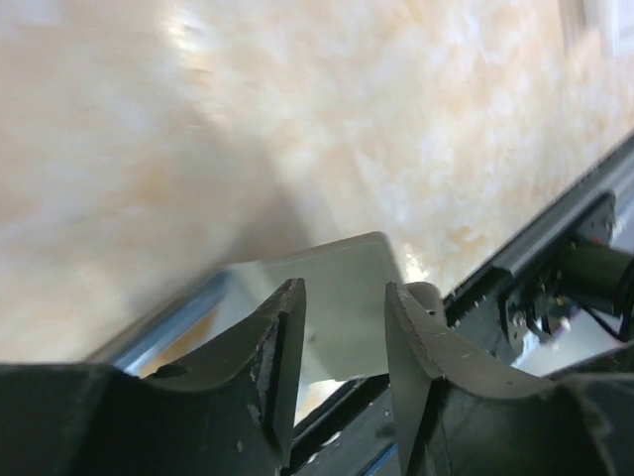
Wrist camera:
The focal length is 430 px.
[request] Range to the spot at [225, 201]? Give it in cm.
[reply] 19.6 centimetres from the camera.
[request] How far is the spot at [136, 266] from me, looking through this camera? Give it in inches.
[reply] About 7.2 inches.
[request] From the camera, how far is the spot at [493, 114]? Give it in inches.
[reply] About 11.4 inches.
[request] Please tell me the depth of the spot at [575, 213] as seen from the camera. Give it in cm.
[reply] Around 40.0 centimetres.
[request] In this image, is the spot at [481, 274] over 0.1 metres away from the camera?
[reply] Yep.
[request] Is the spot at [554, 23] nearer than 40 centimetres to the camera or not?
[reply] Yep.
